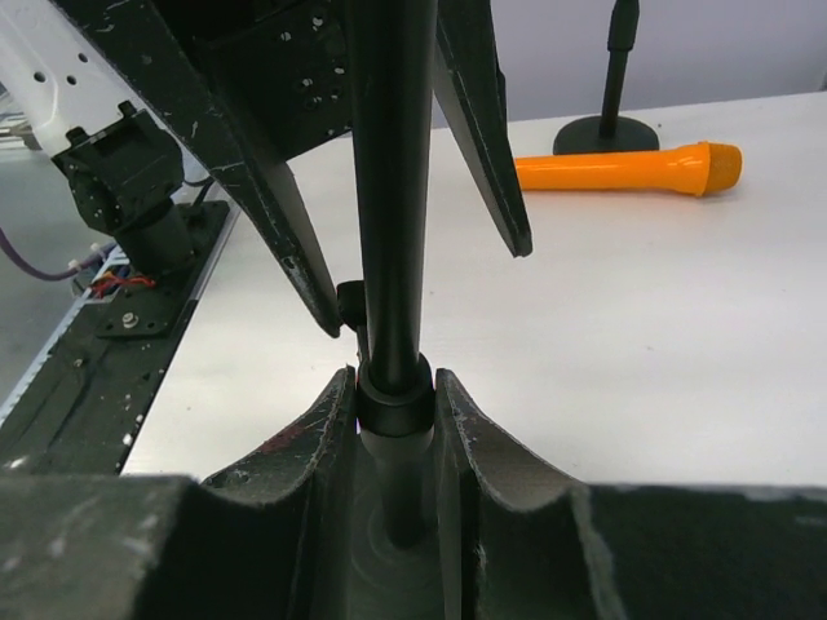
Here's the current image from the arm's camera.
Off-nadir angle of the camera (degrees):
44
